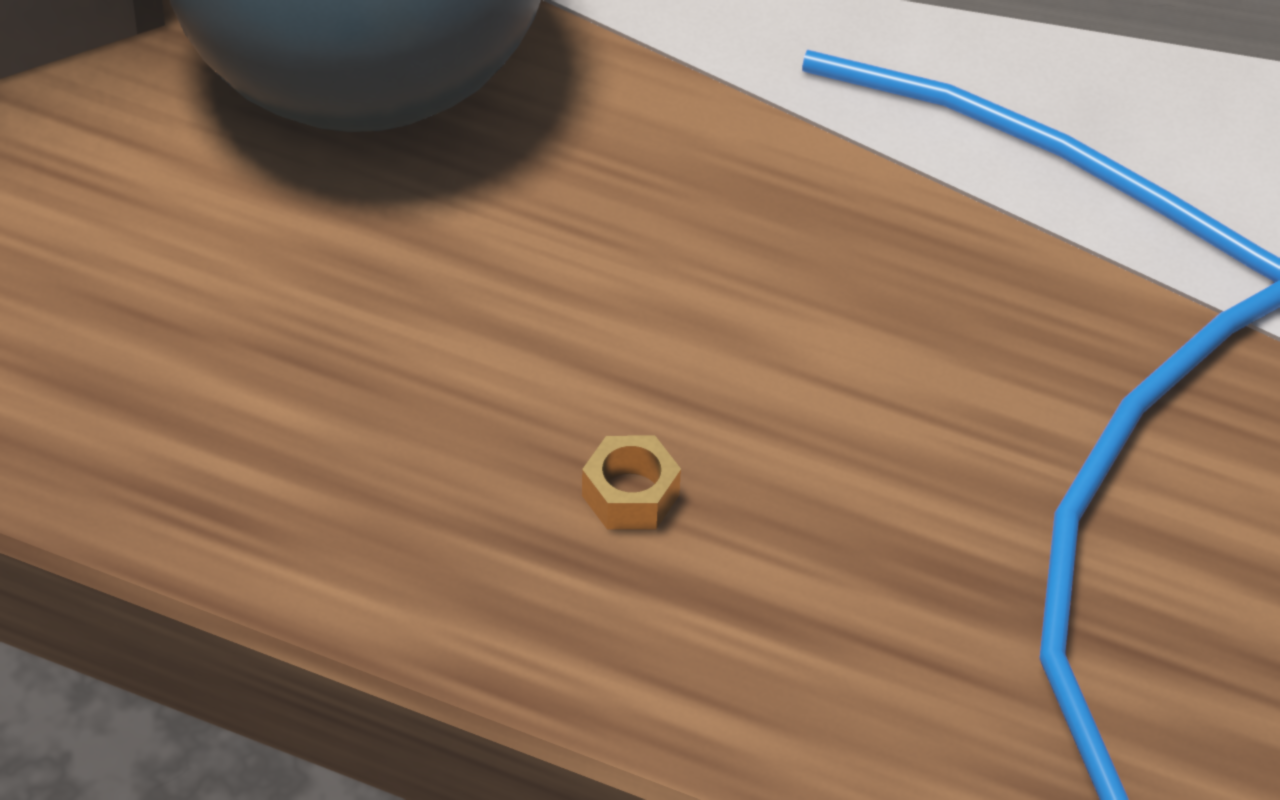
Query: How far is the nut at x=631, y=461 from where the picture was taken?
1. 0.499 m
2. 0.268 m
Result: 1
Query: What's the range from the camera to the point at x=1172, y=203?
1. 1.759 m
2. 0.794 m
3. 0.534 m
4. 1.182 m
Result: 3
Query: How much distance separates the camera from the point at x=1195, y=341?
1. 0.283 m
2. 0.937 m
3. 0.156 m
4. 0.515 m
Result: 4
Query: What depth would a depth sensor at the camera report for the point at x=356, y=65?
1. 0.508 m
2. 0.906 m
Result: 1
